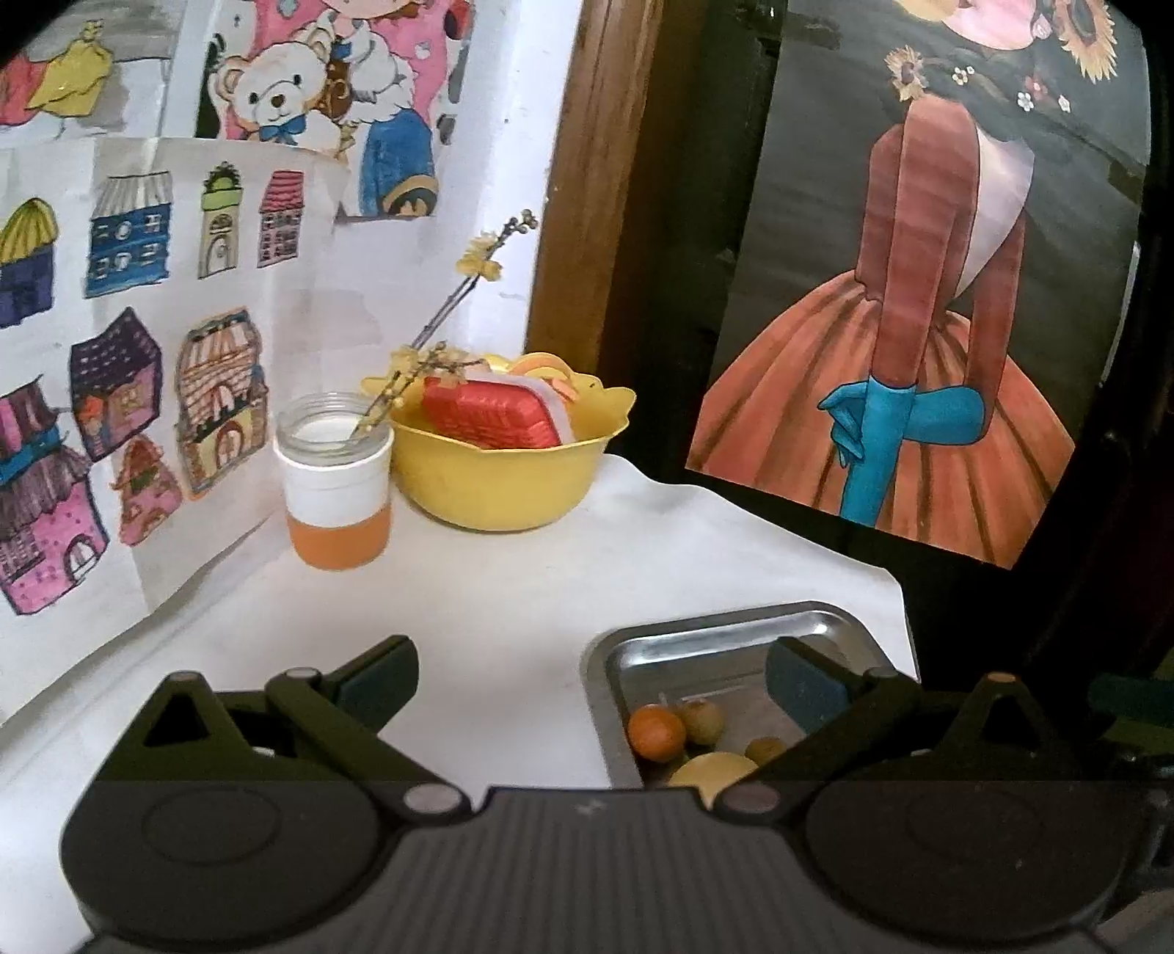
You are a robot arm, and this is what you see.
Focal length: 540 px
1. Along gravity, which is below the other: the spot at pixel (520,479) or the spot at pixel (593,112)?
It's the spot at pixel (520,479).
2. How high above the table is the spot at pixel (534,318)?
Its height is 13.0cm.
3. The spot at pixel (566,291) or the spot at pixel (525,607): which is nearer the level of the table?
It's the spot at pixel (525,607).
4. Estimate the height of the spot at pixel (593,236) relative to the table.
Its height is 22.3cm.
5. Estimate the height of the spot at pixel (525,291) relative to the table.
Its height is 15.5cm.
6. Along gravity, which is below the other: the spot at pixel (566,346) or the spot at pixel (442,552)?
It's the spot at pixel (442,552).
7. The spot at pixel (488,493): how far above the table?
Its height is 5.2cm.
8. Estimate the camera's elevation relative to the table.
It's 25.3cm up.
